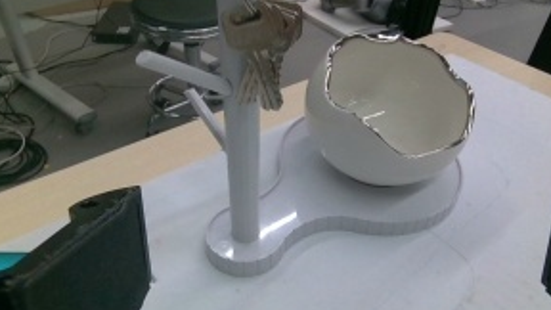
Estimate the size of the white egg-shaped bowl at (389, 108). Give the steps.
Physical span ≈ 13.5 cm
Edge pixels: (307, 110), (473, 110)
Span in the image = 473 - 307 = 166 px
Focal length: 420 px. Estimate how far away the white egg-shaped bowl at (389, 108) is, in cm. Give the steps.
Distance from the camera = focal length * physical span / span in the image = 420 * 13.5 / 166 = 34.2 cm
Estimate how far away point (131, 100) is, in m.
1.60
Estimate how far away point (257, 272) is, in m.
0.29
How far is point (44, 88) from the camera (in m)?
1.48
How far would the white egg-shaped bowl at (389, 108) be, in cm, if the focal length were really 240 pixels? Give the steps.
Distance from the camera = focal length * physical span / span in the image = 240 * 13.5 / 166 = 19.5 cm
